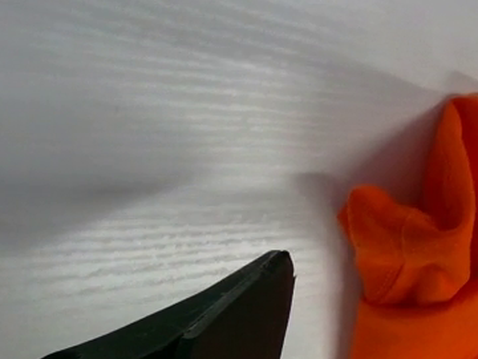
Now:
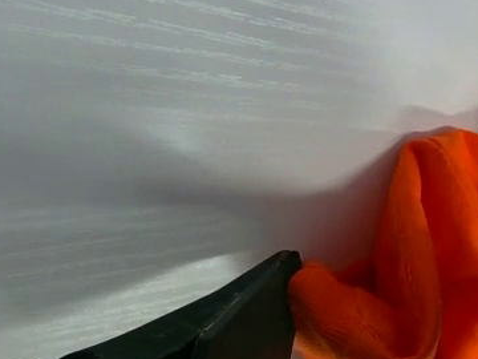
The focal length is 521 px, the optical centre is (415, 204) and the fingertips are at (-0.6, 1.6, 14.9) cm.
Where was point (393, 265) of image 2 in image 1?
[439, 196]
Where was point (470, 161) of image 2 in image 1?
out of view
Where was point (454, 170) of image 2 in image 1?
out of view
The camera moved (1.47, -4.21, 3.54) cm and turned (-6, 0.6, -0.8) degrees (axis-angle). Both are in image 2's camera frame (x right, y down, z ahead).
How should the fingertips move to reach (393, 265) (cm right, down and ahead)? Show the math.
Match in image 1: (439, 196)
Lens distortion: small
With the camera's turn undone = (439, 196) rotated by (6, -0.6, 0.8) degrees = (434, 141)
Disparity in y = 141 − 265 = -124 px
Pixels from centre = 141 − 204 = -63 px
Depth = (focal length × move down − pixels from centre × move ahead) ÷ disparity = (521 × (-4.21) − (-63) × 3.54) ÷ (-124) = (-2193.41 − (-223.02)) ÷ (-124) = -1970.39 ÷ (-124) = 15.9 cm
Right of the camera = (x − centre x) × depth ÷ focal length = (393 − 415) × 15.9 ÷ 521 = -0.7 cm
Down from the camera = (y − centre y) × depth ÷ focal length = (265 − 204) × 15.9 ÷ 521 = 1.9 cm
Offset = (right, down, depth) − fingertips = (-0.7, 1.9, 15.9) − (-0.6, 1.6, 14.9) = (-0.1, 0.3, 1.0) cm
Between the fingers? yes
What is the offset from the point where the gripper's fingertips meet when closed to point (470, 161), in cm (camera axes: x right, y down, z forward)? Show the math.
Match in image 1: out of view, so can't triangulate
Estimated depth ≈ 17.8 cm
Right of the camera = (x − centre x) × depth ÷ focal length = (470 − 415) × 17.8 ÷ 521 = 1.9 cm
Down from the camera = (y − centre y) × depth ÷ focal length = (161 − 204) × 17.8 ÷ 521 = -1.5 cm
Offset = (right, down, depth) − fingertips = (1.9, -1.5, 17.8) − (-0.6, 1.6, 14.9) = (2.5, -3.1, 2.9) cm
Between the fingers? no
